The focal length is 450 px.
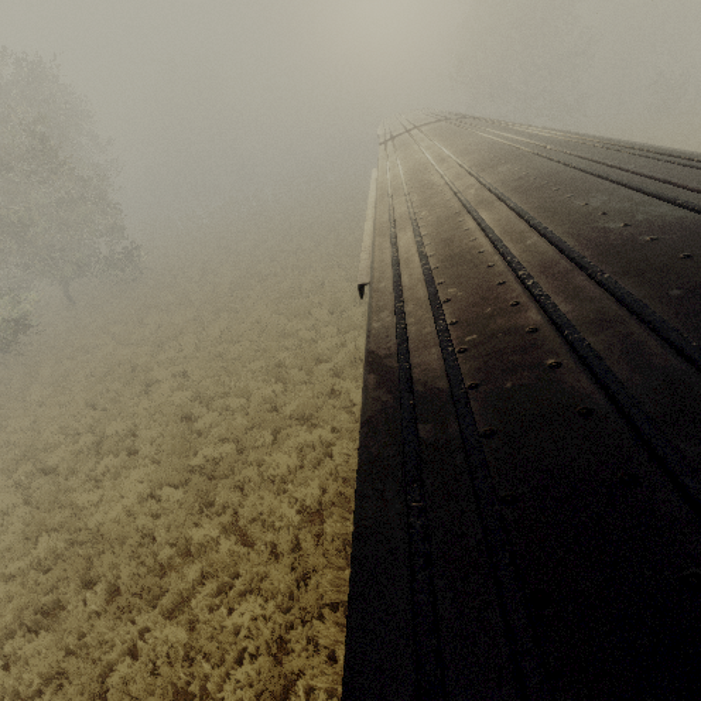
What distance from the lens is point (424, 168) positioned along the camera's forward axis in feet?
25.0

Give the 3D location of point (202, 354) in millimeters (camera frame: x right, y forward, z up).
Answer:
(-5394, 16166, -130)

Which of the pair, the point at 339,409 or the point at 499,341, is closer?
the point at 499,341

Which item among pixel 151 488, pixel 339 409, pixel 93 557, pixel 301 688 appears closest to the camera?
pixel 301 688

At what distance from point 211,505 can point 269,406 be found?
334cm

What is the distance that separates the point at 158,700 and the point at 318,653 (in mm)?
2286

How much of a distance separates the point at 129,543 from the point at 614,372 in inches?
370

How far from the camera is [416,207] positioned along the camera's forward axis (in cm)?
554

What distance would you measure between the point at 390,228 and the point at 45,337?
24.3 metres

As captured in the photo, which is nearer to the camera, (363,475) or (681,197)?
(363,475)

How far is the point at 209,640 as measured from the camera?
689 cm

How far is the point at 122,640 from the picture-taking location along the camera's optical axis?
7178mm

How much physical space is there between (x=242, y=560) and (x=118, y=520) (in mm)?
3124

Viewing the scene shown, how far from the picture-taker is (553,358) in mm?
2025

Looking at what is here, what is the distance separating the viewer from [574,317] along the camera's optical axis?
2238 millimetres

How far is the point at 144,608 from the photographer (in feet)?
24.5

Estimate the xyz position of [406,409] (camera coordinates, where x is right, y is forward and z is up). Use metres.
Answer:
(0.25, 2.09, -0.27)

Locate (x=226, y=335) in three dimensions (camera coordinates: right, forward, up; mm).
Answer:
(-4703, 16877, 558)

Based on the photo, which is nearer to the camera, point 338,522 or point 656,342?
point 656,342

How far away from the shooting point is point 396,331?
2.83 meters

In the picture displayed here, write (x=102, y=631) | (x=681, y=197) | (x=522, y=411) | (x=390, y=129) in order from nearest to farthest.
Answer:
(x=522, y=411), (x=681, y=197), (x=102, y=631), (x=390, y=129)

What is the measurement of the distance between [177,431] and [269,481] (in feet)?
12.9

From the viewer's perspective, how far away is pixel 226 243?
109ft
